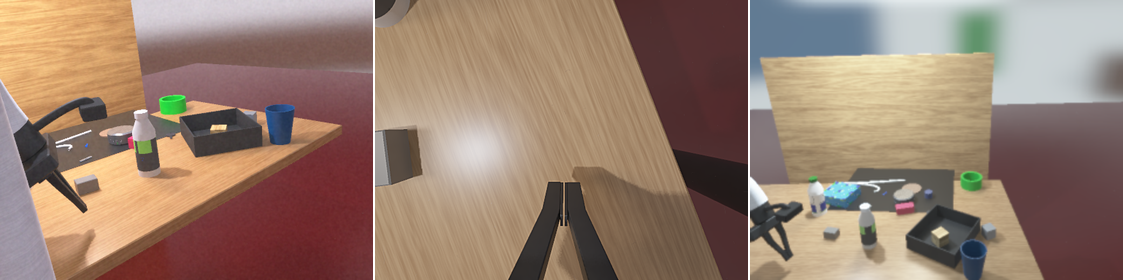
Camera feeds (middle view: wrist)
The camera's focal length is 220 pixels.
**Question:** How far apart sideways are the gripper tips and the block at column 381, row 158, and in what direction in millimeters?
**Answer:** 146 mm left.

**Question:** Estimate the vertical offset, in the tool frame, from the end-effector axis to the block at column 381, row 158. (in millimeters)
**Answer:** 11 mm up.

**Question:** How far forward must the end effector still travel before its fingertips draw even with the block at column 381, row 158 in millimeters?
**Answer:** 15 mm.

